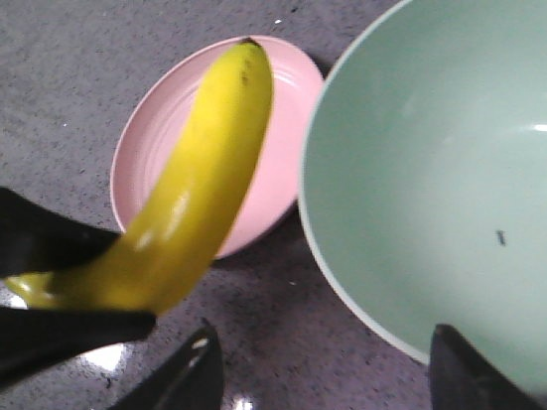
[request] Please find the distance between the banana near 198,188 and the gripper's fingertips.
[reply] approx. 126 mm
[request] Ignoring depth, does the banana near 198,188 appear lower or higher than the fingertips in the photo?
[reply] higher
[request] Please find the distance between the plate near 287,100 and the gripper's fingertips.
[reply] approx. 299 mm
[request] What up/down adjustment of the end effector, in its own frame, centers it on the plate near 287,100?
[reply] 30 mm up
